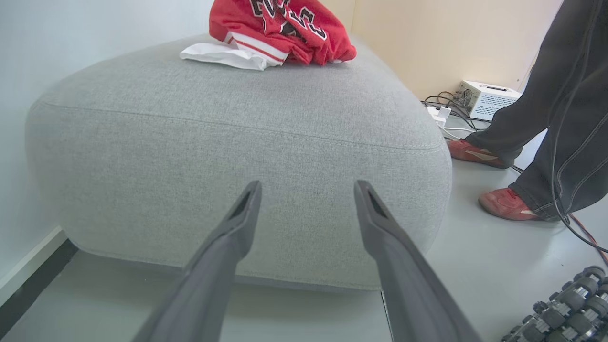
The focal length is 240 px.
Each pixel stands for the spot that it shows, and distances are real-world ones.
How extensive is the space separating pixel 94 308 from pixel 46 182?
0.747 feet

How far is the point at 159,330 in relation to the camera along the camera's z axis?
0.054 metres

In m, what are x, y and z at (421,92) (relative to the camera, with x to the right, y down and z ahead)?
(0.700, -0.464, 1.376)

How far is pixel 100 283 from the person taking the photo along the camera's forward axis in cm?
39.0

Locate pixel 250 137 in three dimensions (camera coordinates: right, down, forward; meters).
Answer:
(-0.056, -0.035, 0.246)

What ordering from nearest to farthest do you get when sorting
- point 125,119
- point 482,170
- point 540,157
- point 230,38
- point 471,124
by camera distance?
point 125,119 < point 230,38 < point 540,157 < point 482,170 < point 471,124

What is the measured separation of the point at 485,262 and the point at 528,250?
14.6 centimetres

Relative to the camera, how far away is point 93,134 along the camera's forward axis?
244mm

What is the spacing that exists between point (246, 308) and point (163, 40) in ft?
2.197

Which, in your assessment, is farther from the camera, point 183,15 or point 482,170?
point 482,170

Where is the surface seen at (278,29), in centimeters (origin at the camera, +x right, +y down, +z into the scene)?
(-3.2, -18.0, 29.2)

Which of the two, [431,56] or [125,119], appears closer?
[125,119]

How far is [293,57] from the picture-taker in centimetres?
31.9

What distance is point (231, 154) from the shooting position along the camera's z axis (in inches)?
9.66

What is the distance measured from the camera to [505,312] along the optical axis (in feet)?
1.402

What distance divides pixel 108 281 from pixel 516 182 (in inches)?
38.59

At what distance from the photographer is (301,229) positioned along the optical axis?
271 mm

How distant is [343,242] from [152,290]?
1.125ft

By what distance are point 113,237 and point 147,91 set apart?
0.192m

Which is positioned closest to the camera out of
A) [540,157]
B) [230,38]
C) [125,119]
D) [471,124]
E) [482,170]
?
[125,119]

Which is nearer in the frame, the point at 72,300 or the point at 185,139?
the point at 185,139

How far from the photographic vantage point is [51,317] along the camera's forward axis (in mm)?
336

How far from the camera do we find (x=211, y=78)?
284mm
